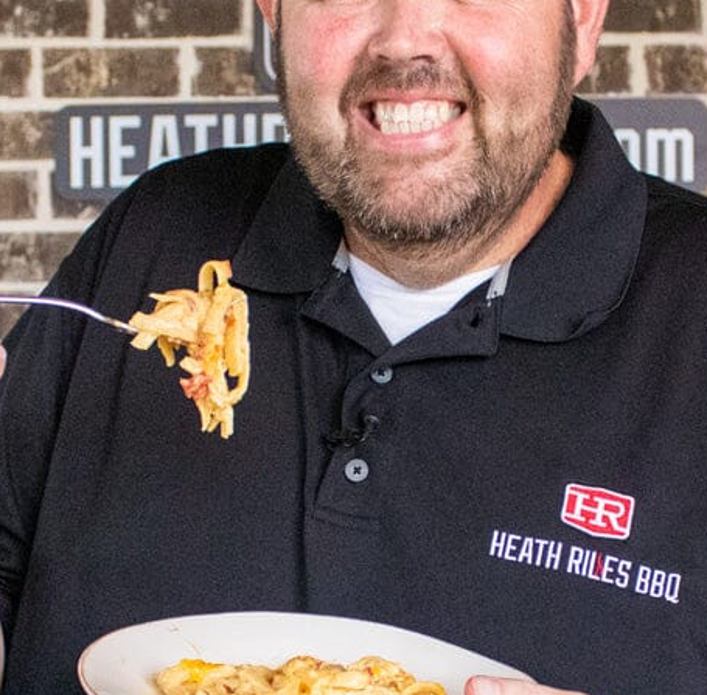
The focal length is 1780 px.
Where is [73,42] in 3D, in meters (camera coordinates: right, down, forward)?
(-0.45, -0.49, 2.94)

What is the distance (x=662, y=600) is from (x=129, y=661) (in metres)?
0.49

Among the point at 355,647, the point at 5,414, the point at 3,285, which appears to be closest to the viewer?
the point at 355,647

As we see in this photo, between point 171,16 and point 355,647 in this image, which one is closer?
point 355,647

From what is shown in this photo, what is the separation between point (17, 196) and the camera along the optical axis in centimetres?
294

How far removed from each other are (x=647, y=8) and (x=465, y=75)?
1.34 meters

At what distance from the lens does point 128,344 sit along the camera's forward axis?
182 centimetres

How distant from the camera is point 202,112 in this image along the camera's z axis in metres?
2.89

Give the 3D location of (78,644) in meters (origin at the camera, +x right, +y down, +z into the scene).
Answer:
(-0.26, 0.28, 1.69)

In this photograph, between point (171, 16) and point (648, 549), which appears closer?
point (648, 549)

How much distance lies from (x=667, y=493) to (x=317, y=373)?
356mm

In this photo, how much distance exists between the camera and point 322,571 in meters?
1.64

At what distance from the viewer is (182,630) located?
60.7 inches

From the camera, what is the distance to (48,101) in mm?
2943

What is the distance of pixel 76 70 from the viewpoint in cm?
294

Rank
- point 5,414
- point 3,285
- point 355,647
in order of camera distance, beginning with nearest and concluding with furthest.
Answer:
point 355,647 < point 5,414 < point 3,285

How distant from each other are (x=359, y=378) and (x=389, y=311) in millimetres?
100

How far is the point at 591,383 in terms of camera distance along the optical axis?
1691 mm

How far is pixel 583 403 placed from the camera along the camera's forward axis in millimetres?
1680

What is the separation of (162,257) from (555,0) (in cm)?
49

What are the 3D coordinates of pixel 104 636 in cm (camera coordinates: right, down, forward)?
(-22, 25, 156)

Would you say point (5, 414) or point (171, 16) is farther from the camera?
point (171, 16)

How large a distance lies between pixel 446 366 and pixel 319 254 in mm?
195
